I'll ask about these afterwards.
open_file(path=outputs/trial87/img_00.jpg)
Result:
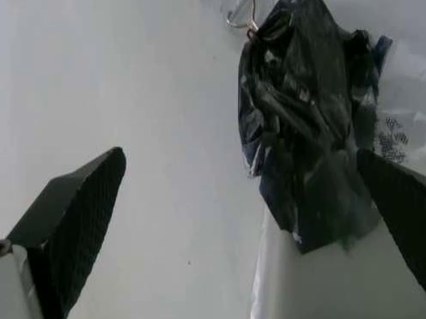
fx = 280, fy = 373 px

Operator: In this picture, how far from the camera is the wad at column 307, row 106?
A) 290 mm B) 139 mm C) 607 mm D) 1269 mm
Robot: B) 139 mm
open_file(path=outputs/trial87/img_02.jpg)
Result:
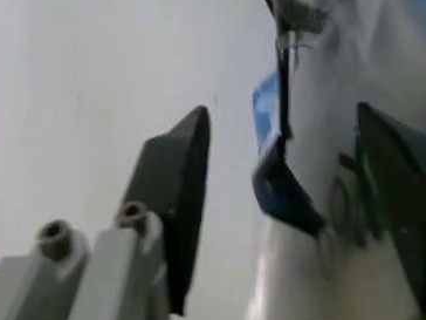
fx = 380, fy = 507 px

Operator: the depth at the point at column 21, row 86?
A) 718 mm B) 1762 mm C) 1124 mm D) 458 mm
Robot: D) 458 mm
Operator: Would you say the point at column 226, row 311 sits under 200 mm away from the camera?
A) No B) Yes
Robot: A) No
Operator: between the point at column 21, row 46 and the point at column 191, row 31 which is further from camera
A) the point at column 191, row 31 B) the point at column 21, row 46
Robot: B) the point at column 21, row 46
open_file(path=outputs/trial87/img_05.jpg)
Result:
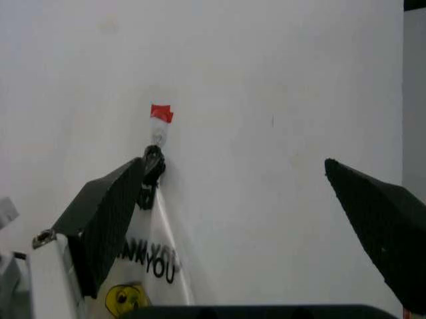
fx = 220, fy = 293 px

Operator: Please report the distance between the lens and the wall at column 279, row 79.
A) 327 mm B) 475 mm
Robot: B) 475 mm
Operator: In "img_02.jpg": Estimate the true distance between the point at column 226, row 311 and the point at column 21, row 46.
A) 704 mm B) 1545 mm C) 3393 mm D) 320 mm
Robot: D) 320 mm
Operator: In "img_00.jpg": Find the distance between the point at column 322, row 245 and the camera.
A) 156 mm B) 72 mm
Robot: A) 156 mm
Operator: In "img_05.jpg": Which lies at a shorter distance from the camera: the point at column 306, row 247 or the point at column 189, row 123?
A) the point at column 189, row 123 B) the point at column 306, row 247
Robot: B) the point at column 306, row 247
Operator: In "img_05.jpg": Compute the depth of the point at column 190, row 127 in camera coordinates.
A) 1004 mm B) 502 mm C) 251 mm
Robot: B) 502 mm
